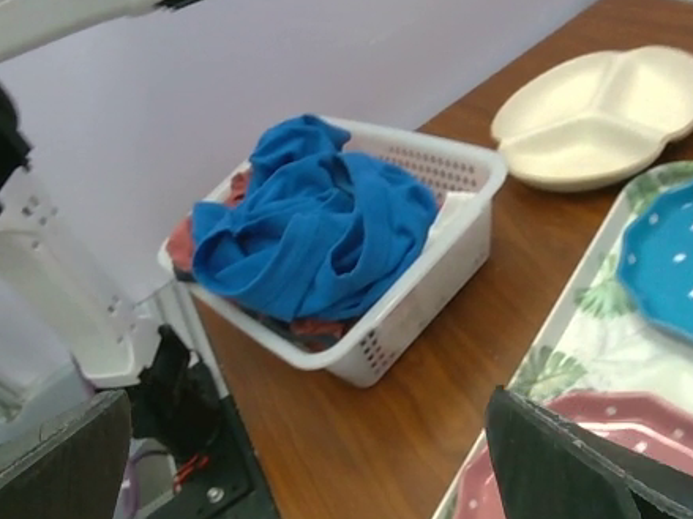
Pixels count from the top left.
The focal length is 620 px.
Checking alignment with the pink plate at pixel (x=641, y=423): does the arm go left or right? right
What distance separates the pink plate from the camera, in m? 0.435
